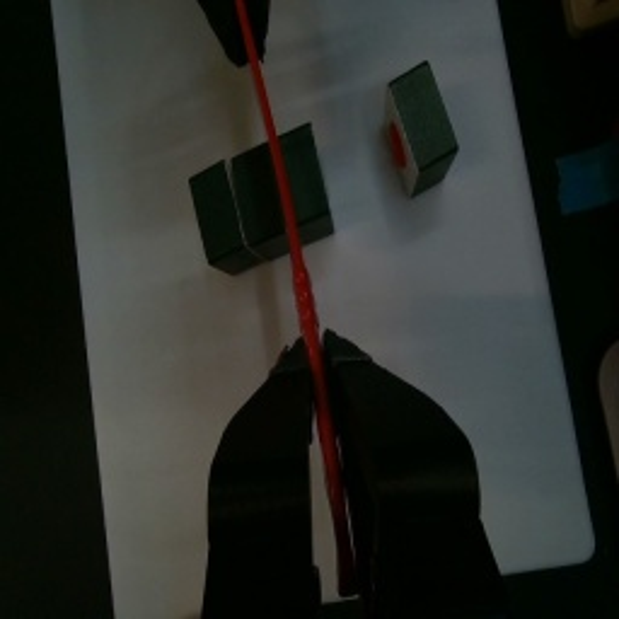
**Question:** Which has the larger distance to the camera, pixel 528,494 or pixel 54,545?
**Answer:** pixel 54,545

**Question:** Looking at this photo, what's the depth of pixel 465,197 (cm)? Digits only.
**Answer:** 21.8

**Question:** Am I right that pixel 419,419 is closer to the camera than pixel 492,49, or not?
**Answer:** Yes.

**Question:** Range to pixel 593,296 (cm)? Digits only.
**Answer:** 20.6

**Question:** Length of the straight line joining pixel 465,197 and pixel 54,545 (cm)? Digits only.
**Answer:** 30.3

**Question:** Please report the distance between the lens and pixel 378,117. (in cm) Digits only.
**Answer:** 22.7

